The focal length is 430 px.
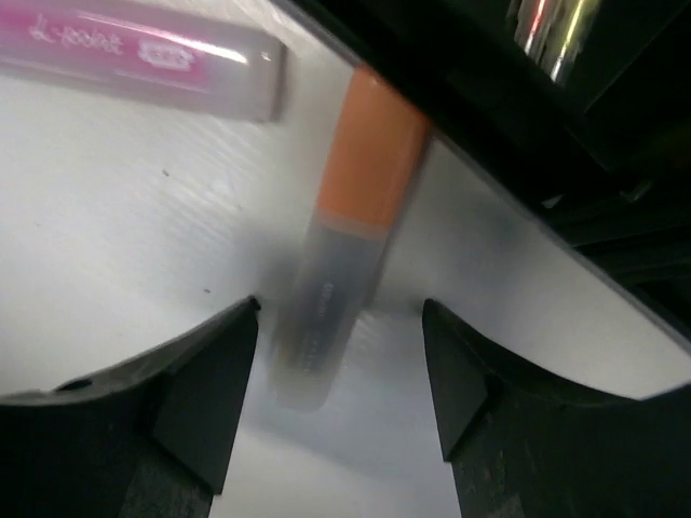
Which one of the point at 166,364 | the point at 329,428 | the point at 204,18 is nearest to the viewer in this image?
the point at 166,364

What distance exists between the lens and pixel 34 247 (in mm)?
141

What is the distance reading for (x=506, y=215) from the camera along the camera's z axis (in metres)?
0.140

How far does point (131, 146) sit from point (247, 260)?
0.050 m

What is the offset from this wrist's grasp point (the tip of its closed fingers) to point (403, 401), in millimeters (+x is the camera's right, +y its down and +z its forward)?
(25, 39, 19)

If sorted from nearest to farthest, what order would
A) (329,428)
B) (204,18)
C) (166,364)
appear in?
1. (166,364)
2. (204,18)
3. (329,428)

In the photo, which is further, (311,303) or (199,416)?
(311,303)

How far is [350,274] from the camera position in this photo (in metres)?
0.136

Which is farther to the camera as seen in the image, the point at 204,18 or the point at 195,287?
the point at 195,287

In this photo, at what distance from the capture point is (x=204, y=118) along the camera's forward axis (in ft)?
0.415

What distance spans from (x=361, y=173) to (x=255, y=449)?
0.416 feet

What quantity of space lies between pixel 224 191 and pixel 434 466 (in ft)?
0.453

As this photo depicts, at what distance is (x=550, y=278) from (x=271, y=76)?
114mm

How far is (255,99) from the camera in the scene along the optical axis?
0.120 metres

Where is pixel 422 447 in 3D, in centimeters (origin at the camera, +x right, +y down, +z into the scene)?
(2.8, 8.1, 17.8)

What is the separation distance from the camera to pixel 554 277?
0.489ft

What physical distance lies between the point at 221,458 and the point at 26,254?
0.321 feet

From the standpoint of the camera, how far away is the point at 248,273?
0.146m

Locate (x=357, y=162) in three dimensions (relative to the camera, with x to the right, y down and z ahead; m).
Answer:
(0.001, -0.026, 0.118)

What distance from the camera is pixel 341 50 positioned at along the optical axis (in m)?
0.121

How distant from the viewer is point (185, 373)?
89 millimetres

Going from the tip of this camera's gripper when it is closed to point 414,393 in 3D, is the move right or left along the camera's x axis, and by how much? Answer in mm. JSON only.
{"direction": "right", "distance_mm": 29}

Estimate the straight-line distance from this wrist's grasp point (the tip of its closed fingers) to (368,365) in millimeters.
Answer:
28

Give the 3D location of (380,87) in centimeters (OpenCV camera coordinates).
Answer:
(0.7, -4.4, 11.0)

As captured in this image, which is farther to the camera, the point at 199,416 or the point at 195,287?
the point at 195,287

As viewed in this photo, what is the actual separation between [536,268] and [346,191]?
74mm

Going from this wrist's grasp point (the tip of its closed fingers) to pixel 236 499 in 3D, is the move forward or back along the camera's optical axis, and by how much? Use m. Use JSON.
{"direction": "forward", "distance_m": 0.038}
